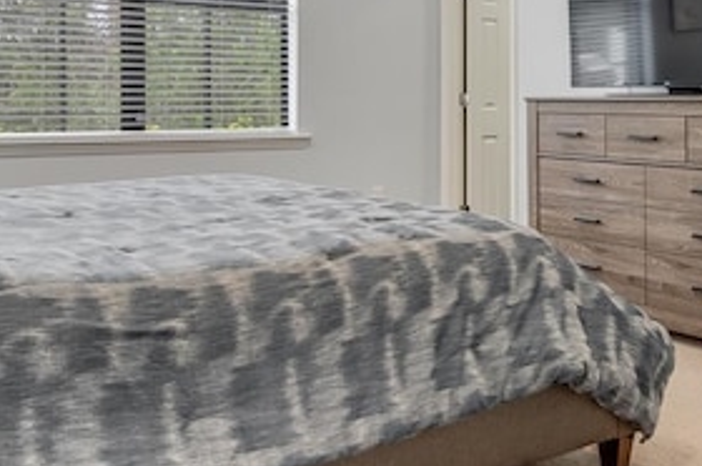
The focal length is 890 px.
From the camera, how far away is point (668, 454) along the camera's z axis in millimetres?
2652

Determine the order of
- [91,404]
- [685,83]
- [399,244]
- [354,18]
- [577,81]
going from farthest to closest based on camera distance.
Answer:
[354,18] → [577,81] → [685,83] → [399,244] → [91,404]

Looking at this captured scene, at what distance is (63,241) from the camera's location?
7.27 feet

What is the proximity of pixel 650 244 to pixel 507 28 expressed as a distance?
2336 millimetres

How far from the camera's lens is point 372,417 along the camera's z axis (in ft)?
6.61

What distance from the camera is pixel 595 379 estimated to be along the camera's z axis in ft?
7.58

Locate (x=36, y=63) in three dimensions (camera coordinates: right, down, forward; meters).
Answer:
(-1.56, -0.86, 4.64)

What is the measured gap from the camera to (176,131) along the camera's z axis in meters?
5.01

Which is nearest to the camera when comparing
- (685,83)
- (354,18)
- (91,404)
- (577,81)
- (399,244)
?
(91,404)

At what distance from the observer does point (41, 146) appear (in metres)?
4.64

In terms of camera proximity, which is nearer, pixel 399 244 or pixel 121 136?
pixel 399 244

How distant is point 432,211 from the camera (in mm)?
2558

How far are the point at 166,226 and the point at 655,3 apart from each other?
8.49 ft

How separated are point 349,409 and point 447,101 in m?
4.06

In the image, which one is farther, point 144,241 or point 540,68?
point 540,68

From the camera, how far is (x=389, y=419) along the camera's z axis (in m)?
2.03

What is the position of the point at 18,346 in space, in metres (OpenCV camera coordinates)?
(-0.57, 0.19, 1.68)

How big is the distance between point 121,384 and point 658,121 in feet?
8.95

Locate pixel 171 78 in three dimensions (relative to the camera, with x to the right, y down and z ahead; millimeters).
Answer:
(-974, -858, 5003)

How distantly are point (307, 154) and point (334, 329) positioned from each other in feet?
11.4

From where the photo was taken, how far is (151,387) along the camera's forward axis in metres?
1.79

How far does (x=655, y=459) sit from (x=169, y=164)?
3187mm

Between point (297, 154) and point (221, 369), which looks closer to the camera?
point (221, 369)
